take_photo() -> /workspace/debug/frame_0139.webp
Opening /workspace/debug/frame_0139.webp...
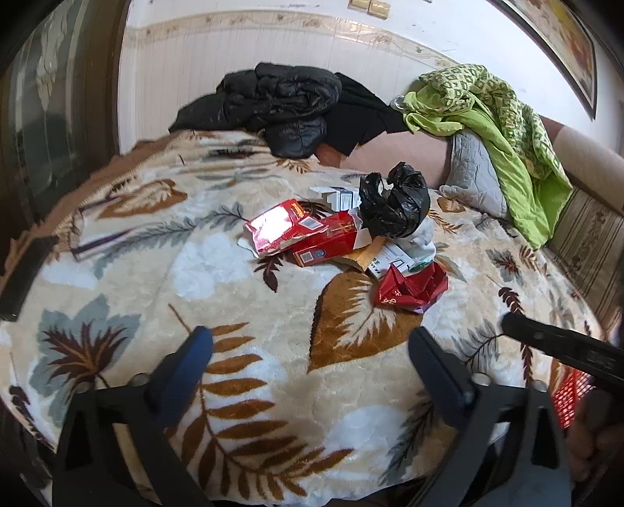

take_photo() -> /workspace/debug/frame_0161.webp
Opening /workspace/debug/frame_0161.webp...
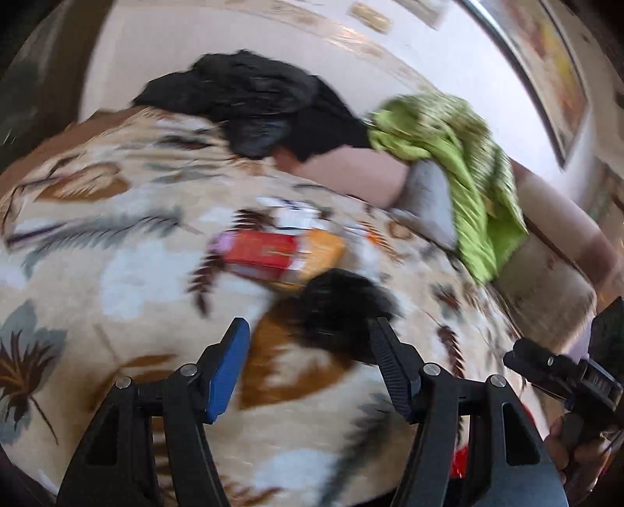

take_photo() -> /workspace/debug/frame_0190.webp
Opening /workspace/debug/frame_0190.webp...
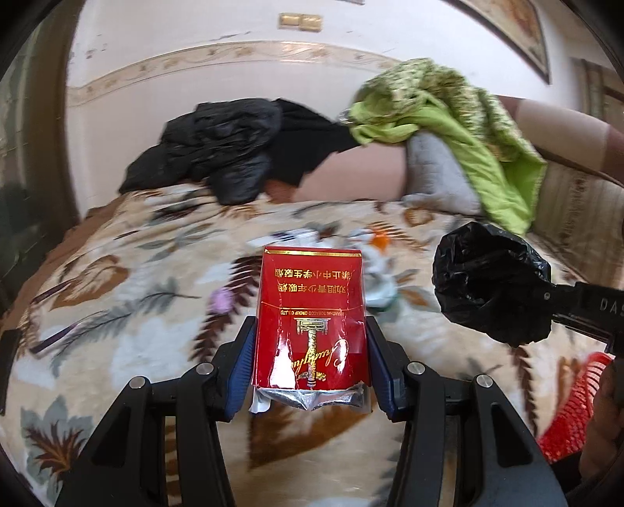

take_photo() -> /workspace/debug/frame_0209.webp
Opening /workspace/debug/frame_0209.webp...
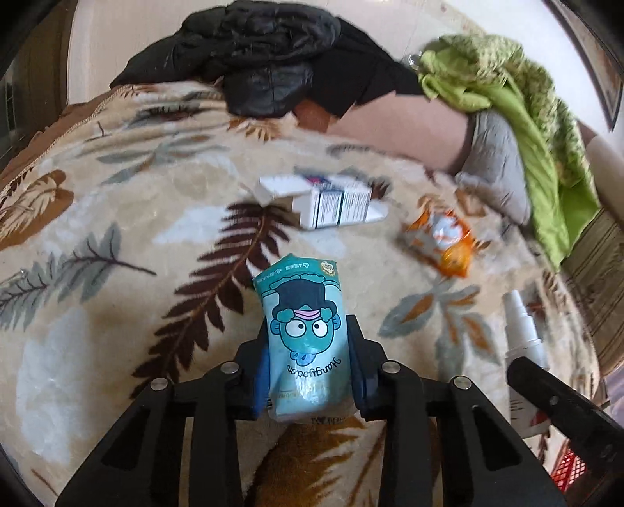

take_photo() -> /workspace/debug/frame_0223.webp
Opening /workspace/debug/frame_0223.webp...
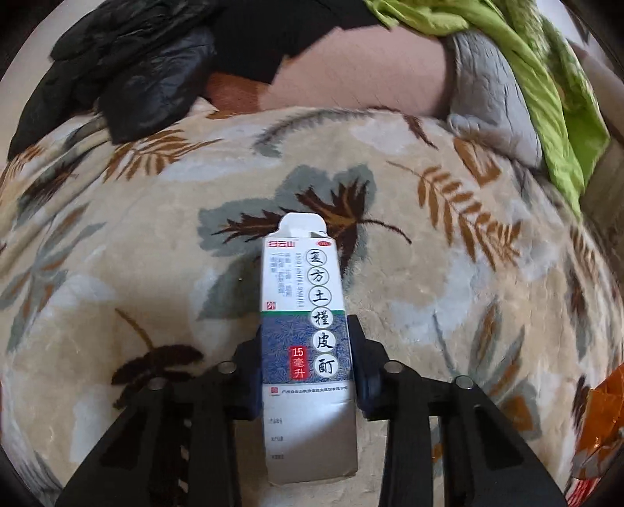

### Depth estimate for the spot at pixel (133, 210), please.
The depth is 15.1 cm.

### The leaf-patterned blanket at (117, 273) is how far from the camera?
The leaf-patterned blanket at (117, 273) sits about 12.0 cm away.

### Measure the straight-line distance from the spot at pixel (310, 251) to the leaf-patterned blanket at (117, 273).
Estimated: 12.8 cm.

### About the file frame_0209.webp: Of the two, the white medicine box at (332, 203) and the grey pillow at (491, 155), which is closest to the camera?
The closer one is the white medicine box.

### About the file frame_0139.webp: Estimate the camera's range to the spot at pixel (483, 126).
Maybe 58.9 cm.

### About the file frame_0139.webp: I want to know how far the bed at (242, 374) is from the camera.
I'd say 16.1 cm.

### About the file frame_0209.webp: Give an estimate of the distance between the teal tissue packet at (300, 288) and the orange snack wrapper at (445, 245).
~16.7 cm

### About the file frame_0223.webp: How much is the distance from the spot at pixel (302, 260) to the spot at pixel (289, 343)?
Straight line: 3.8 cm.

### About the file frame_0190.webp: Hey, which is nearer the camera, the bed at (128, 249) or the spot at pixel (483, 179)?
Looks like the bed at (128, 249).

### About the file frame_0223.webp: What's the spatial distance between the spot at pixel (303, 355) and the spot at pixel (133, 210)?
Roughly 17.2 cm.

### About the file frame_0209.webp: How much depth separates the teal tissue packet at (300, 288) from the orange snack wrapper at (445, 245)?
Depth difference is 9.6 cm.

